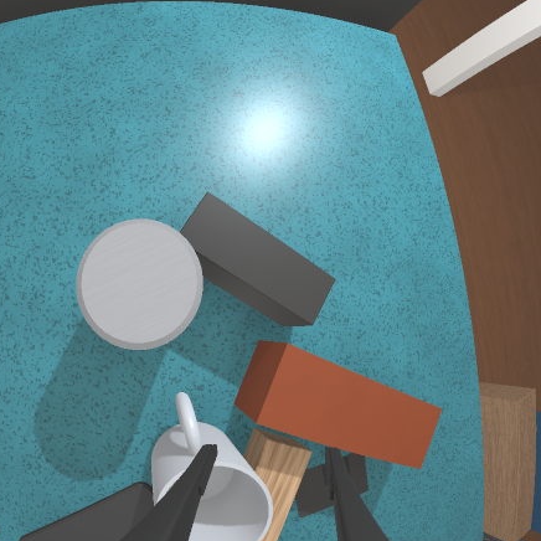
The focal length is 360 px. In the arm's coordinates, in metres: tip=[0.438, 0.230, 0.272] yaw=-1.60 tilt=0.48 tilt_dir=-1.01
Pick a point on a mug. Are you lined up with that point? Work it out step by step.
Mug: pixel (227, 493)
Where the gripper would land: (198, 378)
Gap right in the picture ~ 0.018 m
Gap up in the picture ~ -0.103 m
Picture right, in the arm's axes = (cos(yaw), sin(yaw)) = (cos(-1.60), sin(-1.60)) = (-0.029, -1.000)
Picture up, in the arm's axes = (-sin(yaw), cos(yaw)) = (1.000, -0.029)
Move = gap right * picture right + gap up * picture up = 0.018 * (-0.029, -1.000) + (-0.103) * (1.000, -0.029) = (-0.104, -0.015) m
Target = tip + move = (0.438, 0.230) + (-0.104, -0.015) = (0.334, 0.215) m
Length of the move = sqrt((-0.104)**2 + (-0.015)**2) = 0.105 m
Lined up (within 0.02 m)? 0.105 >= 0.02, so no
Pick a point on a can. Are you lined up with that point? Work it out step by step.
Can: pixel (139, 284)
Where the gripper would land: (198, 378)
Gap right in the picture ~ -0.048 m
Gap up in the picture ~ 0.068 m
Picture right, in the arm's axes = (cos(yaw), sin(yaw)) = (cos(-1.60), sin(-1.60)) = (-0.029, -1.000)
Picture up, in the arm's axes = (-sin(yaw), cos(yaw)) = (1.000, -0.029)
Move = gap right * picture right + gap up * picture up = -0.048 * (-0.029, -1.000) + 0.068 * (1.000, -0.029) = (0.069, 0.046) m
Target = tip + move = (0.438, 0.230) + (0.069, 0.046) = (0.507, 0.276) m
Length of the move = sqrt(0.069**2 + 0.046**2) = 0.083 m
Lined up (within 0.02 m)? 0.083 >= 0.02, so no
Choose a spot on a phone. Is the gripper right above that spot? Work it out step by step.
Phone: pixel (84, 535)
Where the gripper would land: (198, 378)
Gap right in the picture ~ -0.119 m
Gap up in the picture ~ -0.145 m
Picture right, in the arm's axes = (cos(yaw), sin(yaw)) = (cos(-1.60), sin(-1.60)) = (-0.029, -1.000)
Picture up, in the arm's axes = (-sin(yaw), cos(yaw)) = (1.000, -0.029)
Move = gap right * picture right + gap up * picture up = -0.119 * (-0.029, -1.000) + (-0.145) * (1.000, -0.029) = (-0.142, 0.123) m
Target = tip + move = (0.438, 0.230) + (-0.142, 0.123) = (0.296, 0.353) m
Length of the move = sqrt((-0.142)**2 + 0.123**2) = 0.188 m
Lined up (within 0.02 m)? 0.188 >= 0.02, so no
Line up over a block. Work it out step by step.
Block: pixel (334, 406)
Where the gripper would land: (198, 378)
Gap right in the picture ~ 0.093 m
Gap up in the picture ~ -0.015 m
Picture right, in the arm's axes = (cos(yaw), sin(yaw)) = (cos(-1.60), sin(-1.60)) = (-0.029, -1.000)
Picture up, in the arm's axes = (-sin(yaw), cos(yaw)) = (1.000, -0.029)
Move = gap right * picture right + gap up * picture up = 0.093 * (-0.029, -1.000) + (-0.015) * (1.000, -0.029) = (-0.018, -0.093) m
Target = tip + move = (0.438, 0.230) + (-0.018, -0.093) = (0.420, 0.137) m
Length of the move = sqrt((-0.018)**2 + (-0.093)**2) = 0.095 m
Lined up before the move (within 0.02 m)? 0.095 >= 0.02, so no
